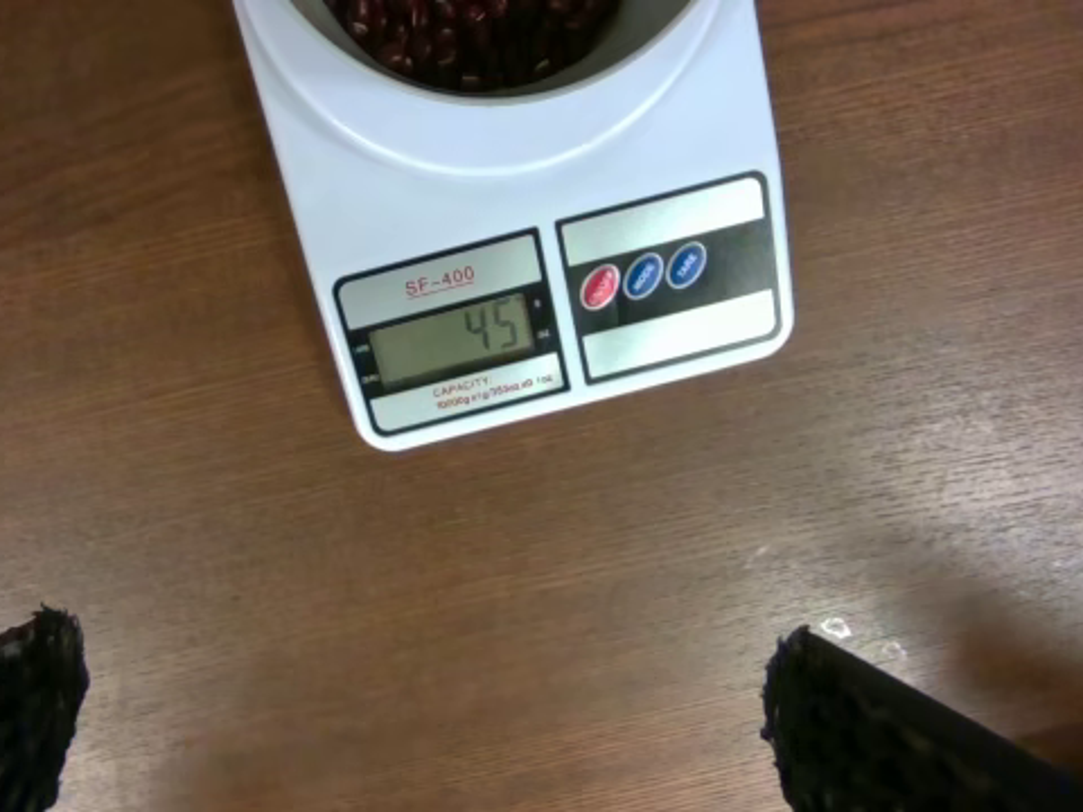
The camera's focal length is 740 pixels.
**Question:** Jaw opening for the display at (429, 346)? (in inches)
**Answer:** 0.8

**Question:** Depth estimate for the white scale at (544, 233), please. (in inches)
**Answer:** 9.2

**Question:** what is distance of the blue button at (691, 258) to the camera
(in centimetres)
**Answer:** 23.8

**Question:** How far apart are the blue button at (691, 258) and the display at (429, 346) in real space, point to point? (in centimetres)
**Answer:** 9.0

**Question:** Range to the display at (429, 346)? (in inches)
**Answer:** 9.5

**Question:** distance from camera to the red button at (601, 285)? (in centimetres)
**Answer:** 23.9

